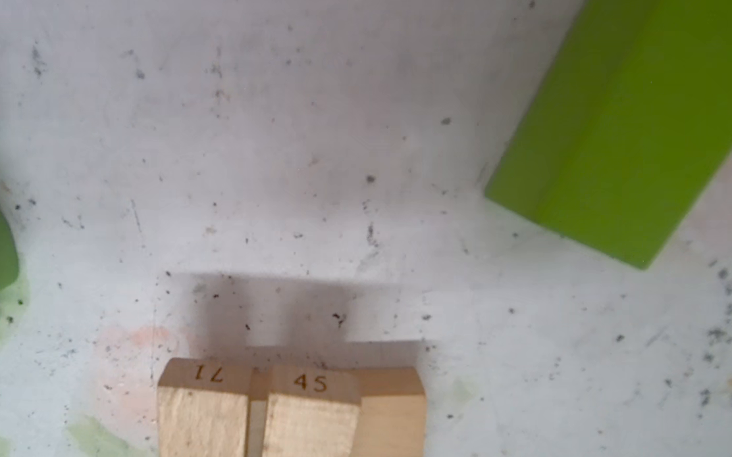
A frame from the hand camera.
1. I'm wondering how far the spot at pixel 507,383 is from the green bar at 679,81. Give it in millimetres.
87 millimetres.
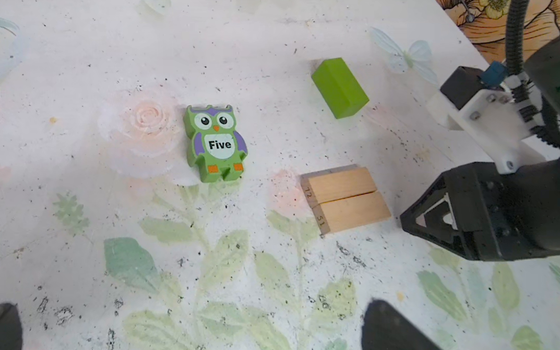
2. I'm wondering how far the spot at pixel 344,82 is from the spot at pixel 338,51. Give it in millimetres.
91 millimetres.
